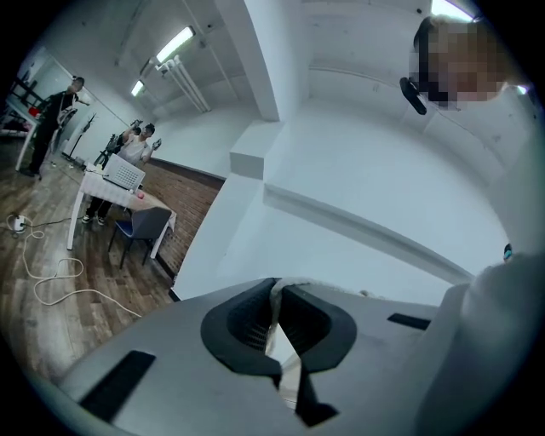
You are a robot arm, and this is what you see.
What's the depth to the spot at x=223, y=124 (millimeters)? Estimated at 1793 millimeters.
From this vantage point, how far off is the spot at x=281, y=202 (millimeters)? Somewhere near 1272 millimeters.
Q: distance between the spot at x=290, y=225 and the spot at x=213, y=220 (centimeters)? That's roughly 73.9 centimeters.
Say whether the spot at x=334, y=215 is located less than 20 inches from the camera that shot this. no
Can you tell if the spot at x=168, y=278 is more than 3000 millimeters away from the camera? no
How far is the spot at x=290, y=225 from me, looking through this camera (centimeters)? Estimated at 118.1 centimeters.
